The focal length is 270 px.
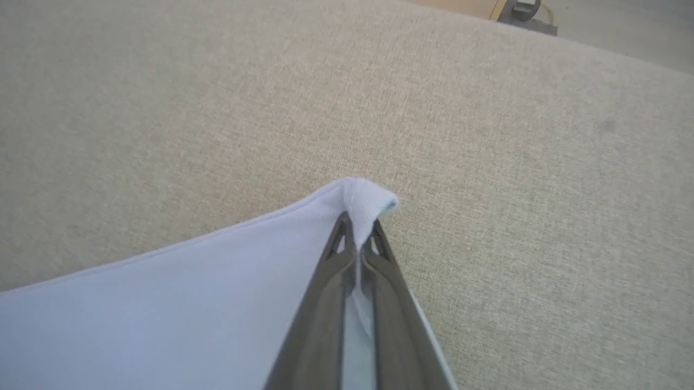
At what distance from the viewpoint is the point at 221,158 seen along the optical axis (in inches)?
6.85

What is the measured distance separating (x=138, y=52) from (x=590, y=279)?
1.152 feet

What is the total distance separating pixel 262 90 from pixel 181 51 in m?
0.08

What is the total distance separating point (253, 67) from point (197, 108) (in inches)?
1.99

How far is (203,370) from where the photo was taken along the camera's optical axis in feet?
0.44

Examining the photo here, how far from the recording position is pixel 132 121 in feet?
0.61

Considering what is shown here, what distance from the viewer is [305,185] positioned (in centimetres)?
16.6

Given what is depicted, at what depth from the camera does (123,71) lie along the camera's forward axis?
0.20 metres

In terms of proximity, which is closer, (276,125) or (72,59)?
(276,125)

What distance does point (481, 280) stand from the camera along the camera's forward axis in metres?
0.15

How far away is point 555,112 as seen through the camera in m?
0.18

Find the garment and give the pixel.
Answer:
(366, 200)

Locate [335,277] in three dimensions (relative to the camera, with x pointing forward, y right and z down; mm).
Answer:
(73, -3, 23)

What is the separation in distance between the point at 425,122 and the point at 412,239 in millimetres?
80

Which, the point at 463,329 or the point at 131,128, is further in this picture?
the point at 131,128

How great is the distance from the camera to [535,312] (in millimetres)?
140

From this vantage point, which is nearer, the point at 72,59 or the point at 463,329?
the point at 463,329

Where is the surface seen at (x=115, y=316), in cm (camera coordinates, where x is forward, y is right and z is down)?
(14.3, -12.8, 6.8)
